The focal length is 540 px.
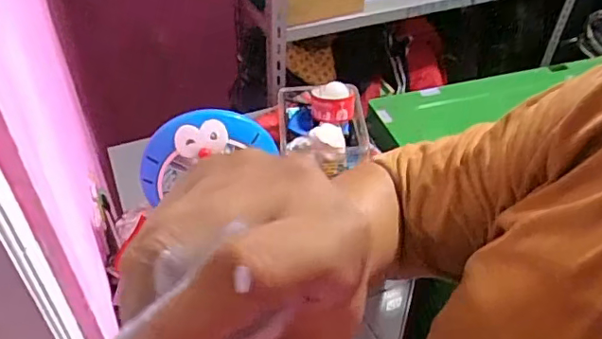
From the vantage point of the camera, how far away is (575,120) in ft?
0.974

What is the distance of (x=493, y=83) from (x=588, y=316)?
4.029 feet

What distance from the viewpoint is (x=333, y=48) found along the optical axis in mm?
1552

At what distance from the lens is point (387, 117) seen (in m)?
1.292

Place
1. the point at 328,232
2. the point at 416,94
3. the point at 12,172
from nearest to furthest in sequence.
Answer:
the point at 328,232, the point at 12,172, the point at 416,94

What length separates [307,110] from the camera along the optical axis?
1.087m

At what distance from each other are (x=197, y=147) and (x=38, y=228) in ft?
1.243

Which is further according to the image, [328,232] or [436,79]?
[436,79]

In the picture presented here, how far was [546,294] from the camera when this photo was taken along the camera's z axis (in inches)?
10.44

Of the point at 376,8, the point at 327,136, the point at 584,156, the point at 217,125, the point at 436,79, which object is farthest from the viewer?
the point at 436,79

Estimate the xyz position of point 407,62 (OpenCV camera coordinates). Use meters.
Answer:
(0.352, -0.352, 1.775)

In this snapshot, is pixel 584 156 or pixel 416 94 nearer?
pixel 584 156

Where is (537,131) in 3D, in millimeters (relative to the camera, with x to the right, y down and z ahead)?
(142, -23, 324)

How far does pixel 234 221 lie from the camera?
14.8 cm

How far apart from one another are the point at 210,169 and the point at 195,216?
0.033 metres

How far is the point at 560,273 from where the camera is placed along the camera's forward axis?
262 mm

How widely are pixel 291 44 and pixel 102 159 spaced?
59.9 centimetres

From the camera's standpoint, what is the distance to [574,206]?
271mm

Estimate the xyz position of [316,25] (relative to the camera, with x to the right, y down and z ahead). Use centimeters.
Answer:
(4.1, -38.0, 141.7)

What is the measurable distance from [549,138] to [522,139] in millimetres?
26

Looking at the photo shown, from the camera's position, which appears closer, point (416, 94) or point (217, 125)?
point (217, 125)

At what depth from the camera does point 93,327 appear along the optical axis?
0.660 m

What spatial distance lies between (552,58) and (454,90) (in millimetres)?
809
